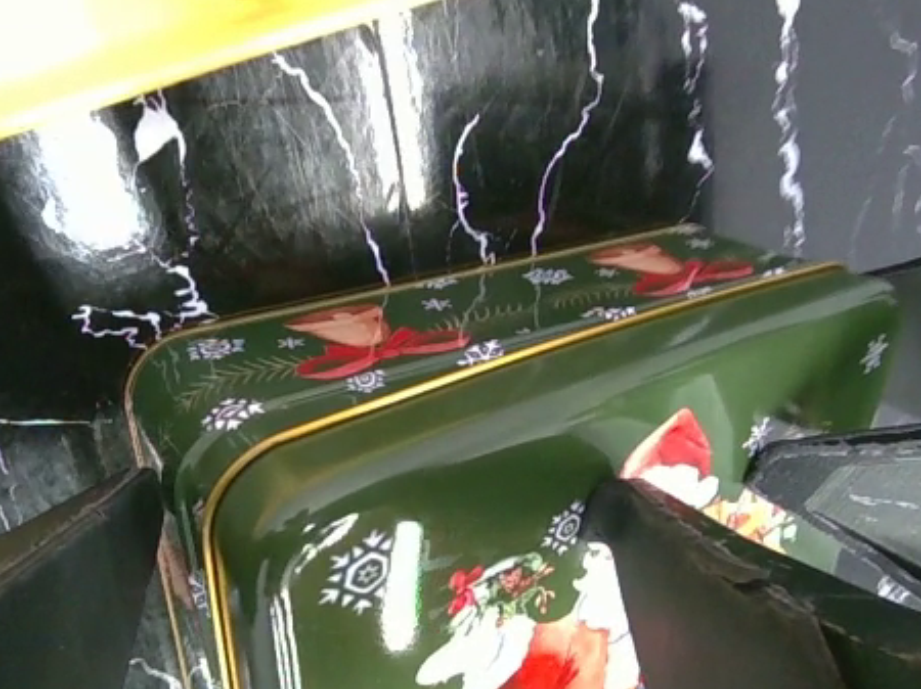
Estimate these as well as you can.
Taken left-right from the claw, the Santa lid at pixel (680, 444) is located 58 mm right.
